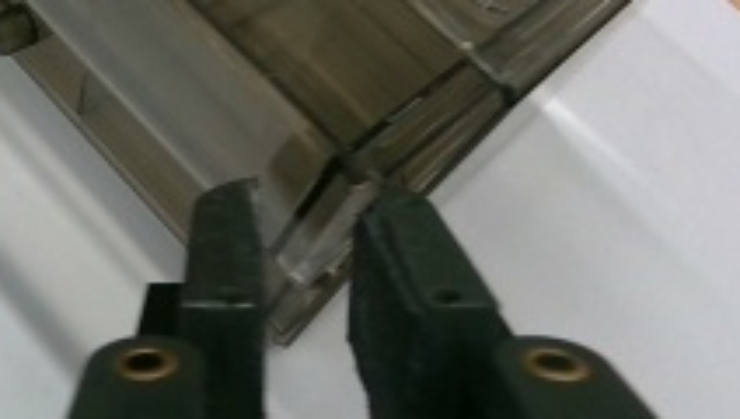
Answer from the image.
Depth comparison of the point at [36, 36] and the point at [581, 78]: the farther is the point at [581, 78].
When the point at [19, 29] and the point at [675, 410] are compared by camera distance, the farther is the point at [675, 410].
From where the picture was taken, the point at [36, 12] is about 17.6 cm away.
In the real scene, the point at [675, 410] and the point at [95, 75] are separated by 17.9 cm, point to point.
